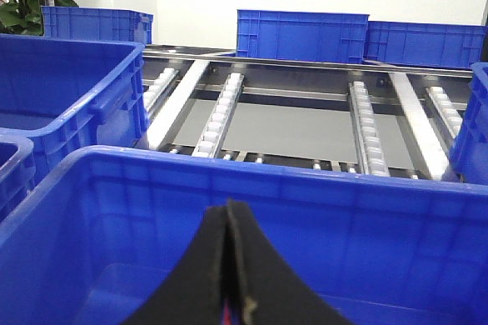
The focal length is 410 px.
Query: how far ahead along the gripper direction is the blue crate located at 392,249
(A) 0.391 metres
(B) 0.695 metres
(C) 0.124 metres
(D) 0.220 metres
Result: D
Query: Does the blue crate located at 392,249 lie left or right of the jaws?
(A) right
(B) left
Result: A
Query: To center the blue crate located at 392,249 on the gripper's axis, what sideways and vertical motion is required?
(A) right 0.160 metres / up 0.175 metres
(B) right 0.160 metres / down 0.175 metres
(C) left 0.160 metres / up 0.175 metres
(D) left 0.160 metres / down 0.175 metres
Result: B
